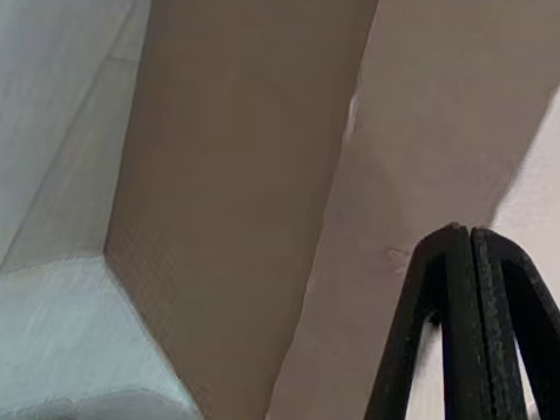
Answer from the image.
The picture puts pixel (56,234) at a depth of 13.3 inches.
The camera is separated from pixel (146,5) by 10.9 inches.
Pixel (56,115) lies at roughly 11.5 inches from the camera.
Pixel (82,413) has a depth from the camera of 18.6 inches.
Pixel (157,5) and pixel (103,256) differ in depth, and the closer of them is pixel (157,5).
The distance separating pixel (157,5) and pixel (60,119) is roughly 2.2 inches.
